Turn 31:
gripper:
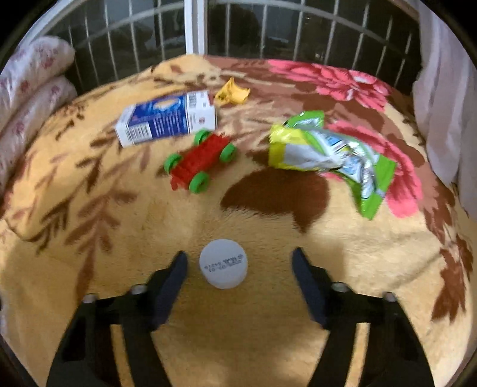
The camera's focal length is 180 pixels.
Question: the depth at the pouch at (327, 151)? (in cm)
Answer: 13.1 centimetres

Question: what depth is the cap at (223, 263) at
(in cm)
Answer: 10.9 centimetres

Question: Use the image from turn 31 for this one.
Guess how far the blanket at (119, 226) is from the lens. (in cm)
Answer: 13.4 centimetres

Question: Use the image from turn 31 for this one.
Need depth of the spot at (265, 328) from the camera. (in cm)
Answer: 9.1 centimetres

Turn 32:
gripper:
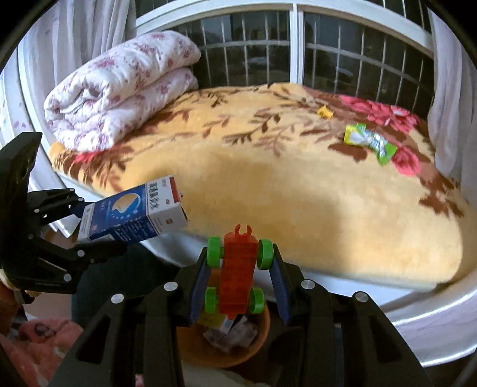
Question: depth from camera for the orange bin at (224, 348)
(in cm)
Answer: 41.3 centimetres

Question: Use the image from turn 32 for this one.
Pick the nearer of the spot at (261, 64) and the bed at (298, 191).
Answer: the bed at (298, 191)

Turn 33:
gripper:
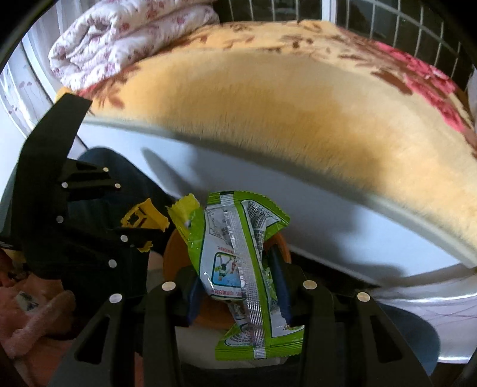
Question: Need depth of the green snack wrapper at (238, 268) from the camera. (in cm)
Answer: 9.1 centimetres

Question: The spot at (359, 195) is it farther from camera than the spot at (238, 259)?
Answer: yes

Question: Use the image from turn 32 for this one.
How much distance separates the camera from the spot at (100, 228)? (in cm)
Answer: 12.9 centimetres

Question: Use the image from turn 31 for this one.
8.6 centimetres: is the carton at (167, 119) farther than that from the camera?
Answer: yes

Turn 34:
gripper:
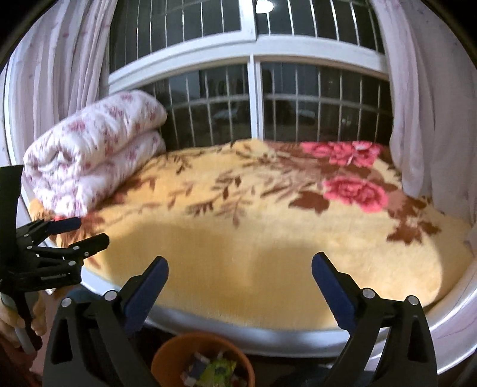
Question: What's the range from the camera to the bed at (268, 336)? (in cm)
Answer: 31.4 centimetres

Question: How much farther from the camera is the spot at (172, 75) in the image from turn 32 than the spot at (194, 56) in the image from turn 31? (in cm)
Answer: 20.9 centimetres

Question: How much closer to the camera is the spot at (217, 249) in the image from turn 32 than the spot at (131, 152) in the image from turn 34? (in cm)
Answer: 46.2 centimetres

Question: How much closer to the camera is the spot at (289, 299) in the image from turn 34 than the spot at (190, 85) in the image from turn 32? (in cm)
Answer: 43.4 centimetres

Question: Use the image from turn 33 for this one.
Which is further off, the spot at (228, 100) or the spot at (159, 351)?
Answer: the spot at (228, 100)

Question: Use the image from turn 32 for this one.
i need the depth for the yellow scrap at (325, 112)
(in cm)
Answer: 44.5 centimetres

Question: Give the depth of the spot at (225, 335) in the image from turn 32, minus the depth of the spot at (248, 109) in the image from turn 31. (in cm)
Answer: 20.2 centimetres

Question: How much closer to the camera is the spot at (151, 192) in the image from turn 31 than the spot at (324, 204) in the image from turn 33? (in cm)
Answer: 8.5 centimetres

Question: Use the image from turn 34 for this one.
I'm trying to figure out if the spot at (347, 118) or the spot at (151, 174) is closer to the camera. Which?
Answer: the spot at (151, 174)

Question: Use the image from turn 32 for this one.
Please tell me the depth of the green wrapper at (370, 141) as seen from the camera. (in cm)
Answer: 31.7 centimetres

